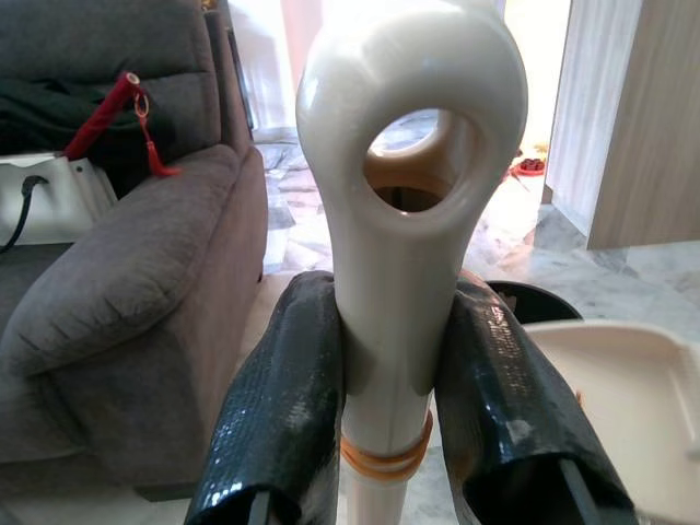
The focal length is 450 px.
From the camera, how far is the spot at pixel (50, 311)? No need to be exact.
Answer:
about 623 mm
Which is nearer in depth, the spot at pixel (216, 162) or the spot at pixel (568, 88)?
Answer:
the spot at pixel (216, 162)
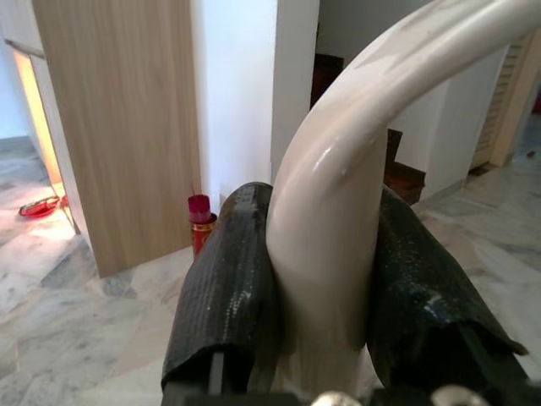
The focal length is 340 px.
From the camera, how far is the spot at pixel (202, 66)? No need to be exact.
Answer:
about 1153 mm
